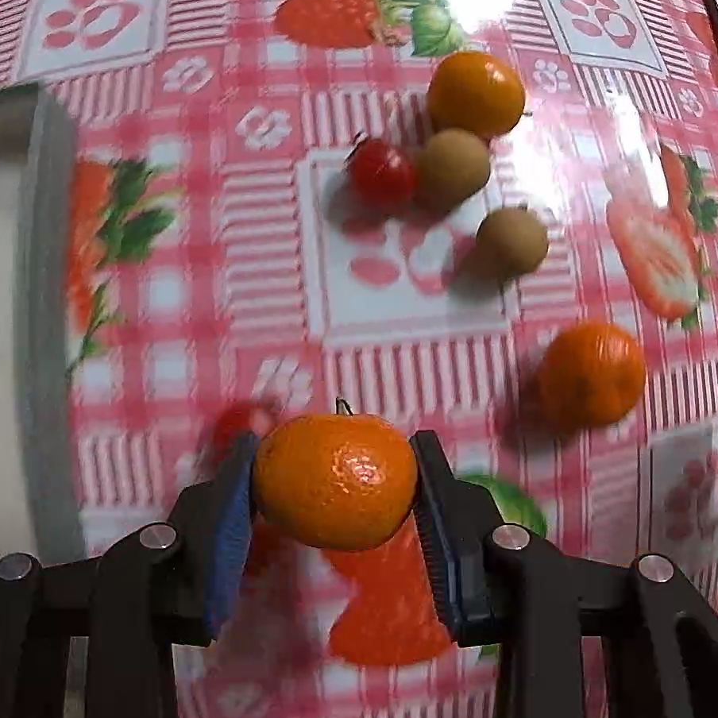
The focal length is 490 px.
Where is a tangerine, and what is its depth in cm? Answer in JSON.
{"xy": [334, 481], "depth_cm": 9.2}
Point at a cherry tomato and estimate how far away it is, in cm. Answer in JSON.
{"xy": [380, 169], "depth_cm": 15.3}
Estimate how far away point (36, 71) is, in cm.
16.7
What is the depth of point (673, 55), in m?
0.202
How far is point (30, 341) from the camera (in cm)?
12.8
